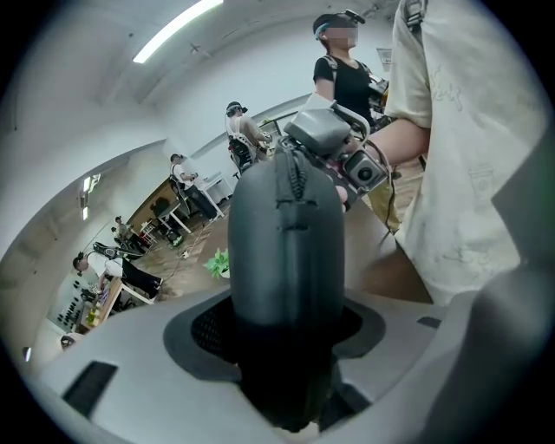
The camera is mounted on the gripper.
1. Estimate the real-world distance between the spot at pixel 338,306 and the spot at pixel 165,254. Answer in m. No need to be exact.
~4.1m
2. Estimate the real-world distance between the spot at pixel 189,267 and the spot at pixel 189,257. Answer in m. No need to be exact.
~0.3m
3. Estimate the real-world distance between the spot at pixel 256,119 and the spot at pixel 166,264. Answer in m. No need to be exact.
~3.7m
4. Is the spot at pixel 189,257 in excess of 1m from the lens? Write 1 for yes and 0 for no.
1
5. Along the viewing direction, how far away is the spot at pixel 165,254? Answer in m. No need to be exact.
~2.8m
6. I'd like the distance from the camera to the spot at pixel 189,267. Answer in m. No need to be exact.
~1.9m
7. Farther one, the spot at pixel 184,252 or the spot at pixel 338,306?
The spot at pixel 184,252
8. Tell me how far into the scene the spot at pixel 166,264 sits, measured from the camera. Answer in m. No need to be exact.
~2.3m
